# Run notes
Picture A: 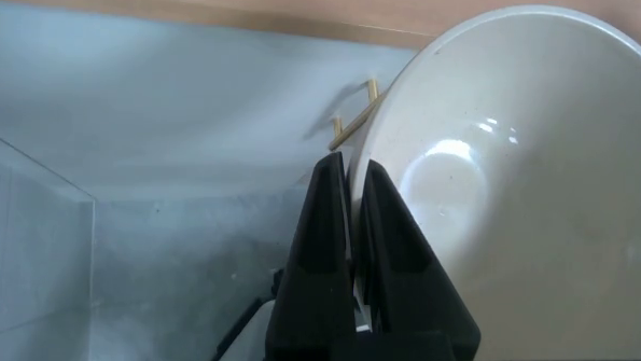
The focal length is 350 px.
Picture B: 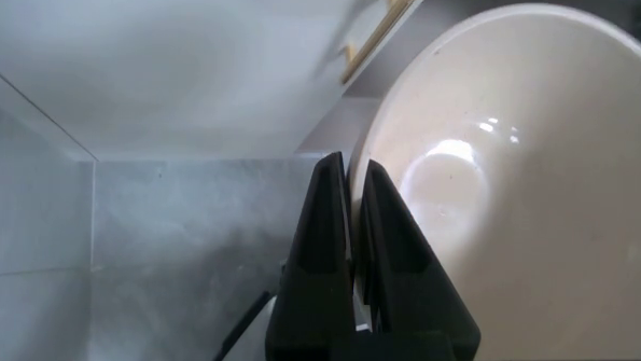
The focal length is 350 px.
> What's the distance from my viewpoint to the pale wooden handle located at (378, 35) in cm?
31.3
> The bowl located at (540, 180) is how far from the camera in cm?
16.3
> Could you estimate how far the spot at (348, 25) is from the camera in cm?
33.3
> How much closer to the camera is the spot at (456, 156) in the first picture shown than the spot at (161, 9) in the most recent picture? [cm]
11.9
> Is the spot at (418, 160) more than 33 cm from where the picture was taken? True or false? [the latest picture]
false
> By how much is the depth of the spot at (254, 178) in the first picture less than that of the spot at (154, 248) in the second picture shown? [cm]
16.0
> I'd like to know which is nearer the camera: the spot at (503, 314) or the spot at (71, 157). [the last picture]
spot at (503, 314)
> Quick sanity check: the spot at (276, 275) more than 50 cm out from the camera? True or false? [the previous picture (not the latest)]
true
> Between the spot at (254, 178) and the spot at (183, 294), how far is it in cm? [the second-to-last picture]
39.8
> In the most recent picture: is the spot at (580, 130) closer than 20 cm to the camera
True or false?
true
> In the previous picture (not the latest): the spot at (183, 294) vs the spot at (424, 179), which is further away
spot at (183, 294)
